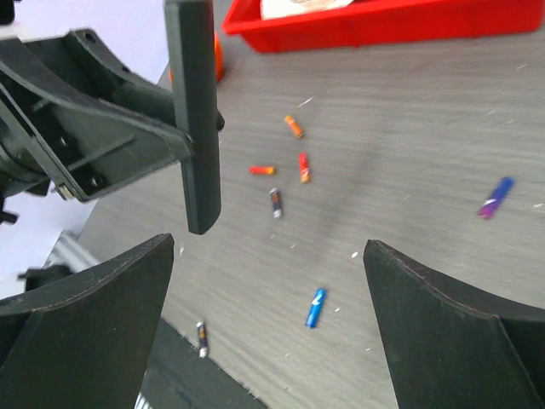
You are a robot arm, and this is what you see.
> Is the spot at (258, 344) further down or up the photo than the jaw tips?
Down
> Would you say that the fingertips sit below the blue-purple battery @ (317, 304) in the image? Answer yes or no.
No
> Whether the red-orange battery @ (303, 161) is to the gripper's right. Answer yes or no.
Yes
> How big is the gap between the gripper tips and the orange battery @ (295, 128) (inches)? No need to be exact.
Roughly 13 in
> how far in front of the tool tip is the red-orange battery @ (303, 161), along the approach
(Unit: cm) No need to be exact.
Roughly 24 cm
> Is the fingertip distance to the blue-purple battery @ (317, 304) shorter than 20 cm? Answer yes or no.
No
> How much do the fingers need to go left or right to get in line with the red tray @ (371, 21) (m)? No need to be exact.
Right by 0.12 m
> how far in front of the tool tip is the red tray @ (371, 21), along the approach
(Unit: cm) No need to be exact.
Roughly 35 cm
